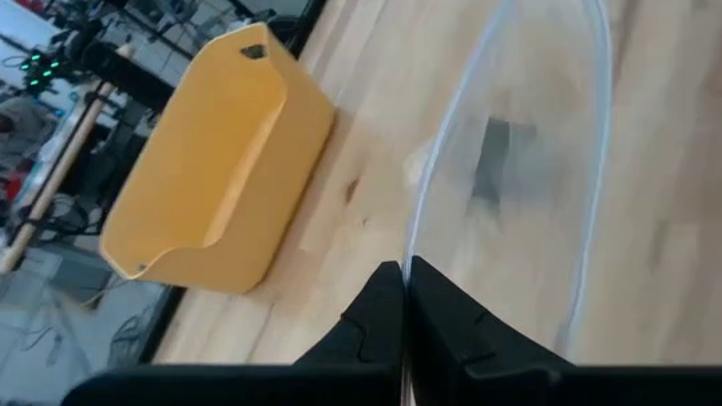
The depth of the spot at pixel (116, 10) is 2.51 m.
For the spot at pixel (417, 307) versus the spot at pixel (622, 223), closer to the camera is the spot at pixel (417, 307).
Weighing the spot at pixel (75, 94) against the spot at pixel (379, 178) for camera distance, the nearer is the spot at pixel (379, 178).
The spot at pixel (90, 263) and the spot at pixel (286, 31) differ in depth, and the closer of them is the spot at pixel (286, 31).
